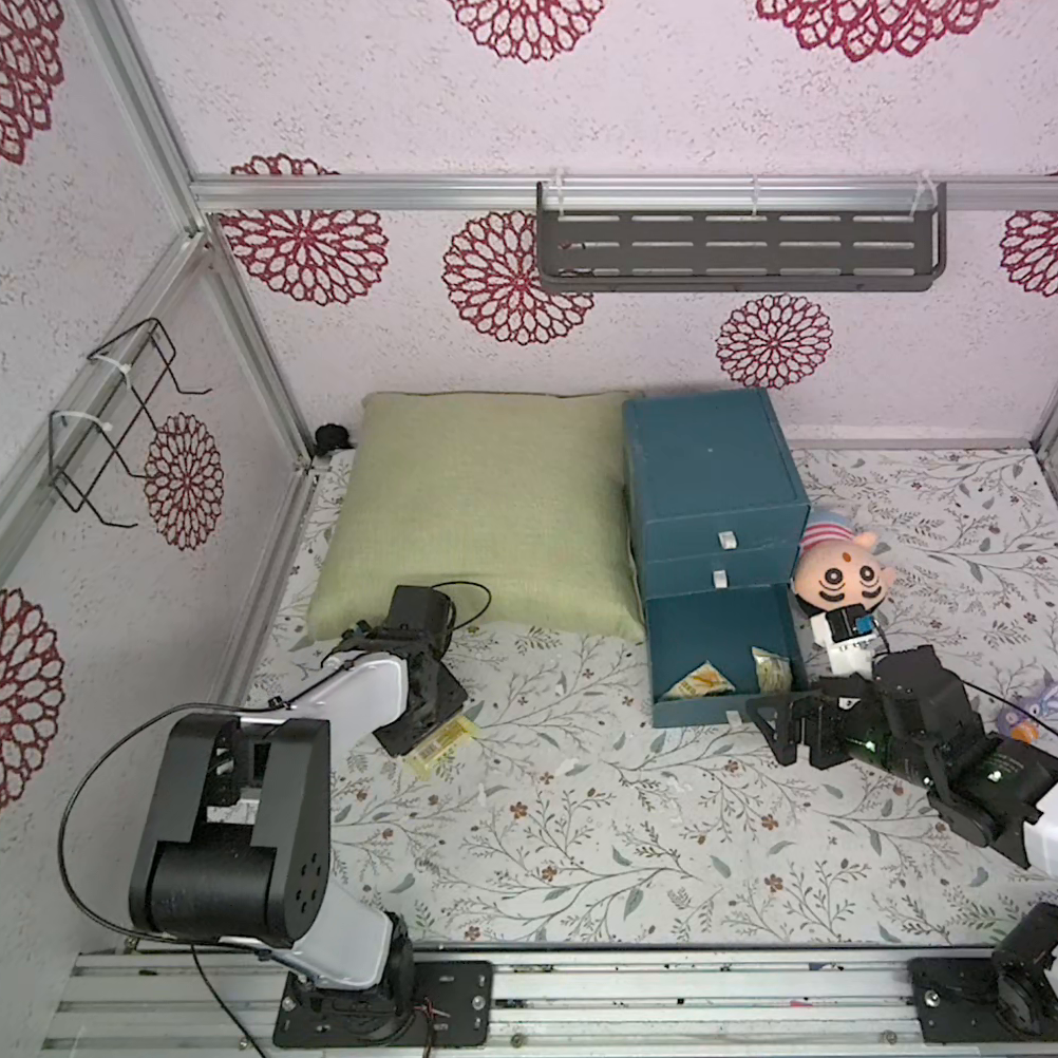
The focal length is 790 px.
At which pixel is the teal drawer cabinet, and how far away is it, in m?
(717, 488), 0.894 m
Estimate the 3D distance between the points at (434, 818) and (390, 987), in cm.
22.0
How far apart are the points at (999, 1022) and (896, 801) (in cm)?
21.9
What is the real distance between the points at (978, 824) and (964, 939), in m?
0.30
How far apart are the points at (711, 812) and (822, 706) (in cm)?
24.5
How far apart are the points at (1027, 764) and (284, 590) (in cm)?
93.2
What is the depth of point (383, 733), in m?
0.84
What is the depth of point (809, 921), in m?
0.81
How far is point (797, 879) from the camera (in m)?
0.83
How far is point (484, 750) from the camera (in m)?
0.93
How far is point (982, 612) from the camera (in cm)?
104.8
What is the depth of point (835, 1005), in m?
0.77
